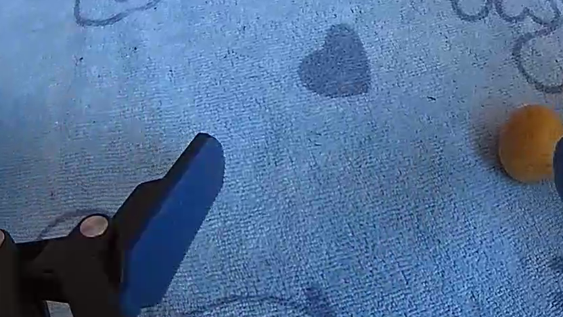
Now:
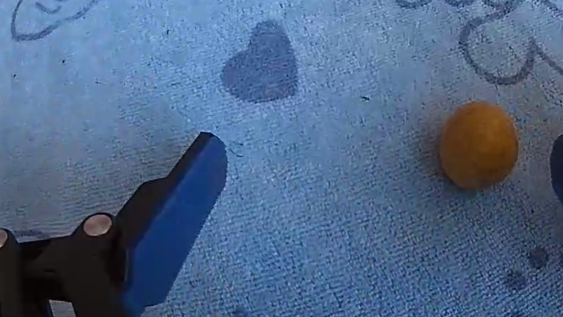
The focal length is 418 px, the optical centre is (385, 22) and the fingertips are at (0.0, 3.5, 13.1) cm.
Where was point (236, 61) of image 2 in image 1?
[312, 59]
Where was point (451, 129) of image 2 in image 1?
[507, 129]
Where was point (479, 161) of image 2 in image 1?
[531, 158]
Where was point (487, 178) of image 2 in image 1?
[538, 173]
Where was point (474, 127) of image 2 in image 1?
[527, 128]
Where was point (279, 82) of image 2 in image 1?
[354, 80]
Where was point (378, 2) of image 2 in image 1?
[441, 13]
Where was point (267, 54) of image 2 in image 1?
[342, 54]
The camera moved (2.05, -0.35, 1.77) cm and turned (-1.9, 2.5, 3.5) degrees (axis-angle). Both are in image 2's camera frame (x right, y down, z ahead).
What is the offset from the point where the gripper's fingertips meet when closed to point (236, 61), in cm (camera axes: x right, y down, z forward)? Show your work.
In image 1: (312, 59)
Lens distortion: too large to triangulate
Depth ≈ 15.4 cm
Right of the camera ≈ -5.8 cm
Down from the camera ≈ 1.5 cm
From the fingertips = (right, down, depth) − fingertips = (-5.8, 1.5, 15.4) − (0.0, 3.5, 13.1) = (-5.8, -2.0, 2.3) cm
Between the fingers? no
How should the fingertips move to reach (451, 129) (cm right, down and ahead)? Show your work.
In image 1: (507, 129)
Lens distortion: too large to triangulate
Depth ≈ 12.7 cm
Right of the camera ≈ 2.1 cm
Down from the camera ≈ 3.4 cm
From the fingertips = (right, down, depth) − fingertips = (2.1, 3.4, 12.7) − (0.0, 3.5, 13.1) = (2.1, -0.1, -0.4) cm
Between the fingers? maybe
